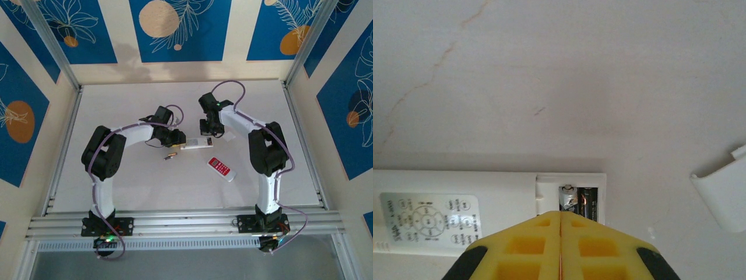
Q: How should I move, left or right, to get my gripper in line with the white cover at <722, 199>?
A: right
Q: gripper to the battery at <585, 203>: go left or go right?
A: right
